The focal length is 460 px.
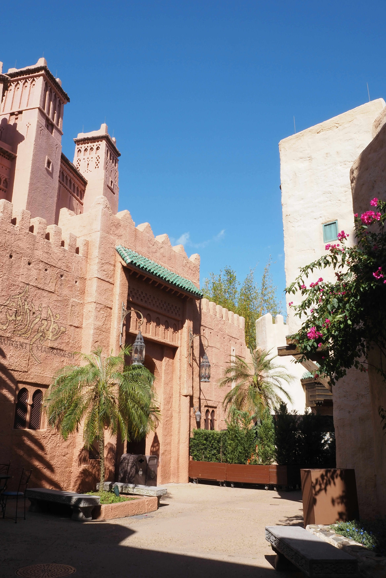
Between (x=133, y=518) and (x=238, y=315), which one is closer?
(x=133, y=518)

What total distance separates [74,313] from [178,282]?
4.62 meters

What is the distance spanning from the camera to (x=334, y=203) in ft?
32.9

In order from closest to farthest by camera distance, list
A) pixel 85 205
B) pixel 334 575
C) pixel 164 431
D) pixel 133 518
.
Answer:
pixel 334 575
pixel 133 518
pixel 164 431
pixel 85 205

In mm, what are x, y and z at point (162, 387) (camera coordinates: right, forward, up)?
(-1052, 16078, -3464)

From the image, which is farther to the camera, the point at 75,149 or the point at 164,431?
the point at 75,149

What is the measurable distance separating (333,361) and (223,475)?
10594 mm

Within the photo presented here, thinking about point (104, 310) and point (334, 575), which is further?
point (104, 310)

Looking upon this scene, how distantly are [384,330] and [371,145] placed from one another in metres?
3.26

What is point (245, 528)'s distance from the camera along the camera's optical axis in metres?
8.38

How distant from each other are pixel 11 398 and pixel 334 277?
25.4 feet

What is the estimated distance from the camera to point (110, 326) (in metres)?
13.6

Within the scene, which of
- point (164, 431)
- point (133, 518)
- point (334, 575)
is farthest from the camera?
point (164, 431)

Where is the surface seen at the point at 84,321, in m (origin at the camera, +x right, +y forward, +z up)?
(-3.10, 13.10, -0.94)

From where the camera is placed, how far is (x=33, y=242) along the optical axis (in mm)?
11969

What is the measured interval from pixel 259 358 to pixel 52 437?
37.3 ft

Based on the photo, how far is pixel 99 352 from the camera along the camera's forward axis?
11.1m

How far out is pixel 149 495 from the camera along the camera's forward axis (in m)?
10.6

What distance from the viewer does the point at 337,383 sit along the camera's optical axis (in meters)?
8.77

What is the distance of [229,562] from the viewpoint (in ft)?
20.0

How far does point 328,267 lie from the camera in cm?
961

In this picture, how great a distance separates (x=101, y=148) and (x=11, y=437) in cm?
1865

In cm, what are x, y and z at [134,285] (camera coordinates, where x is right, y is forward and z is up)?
(-190, 1488, 12)
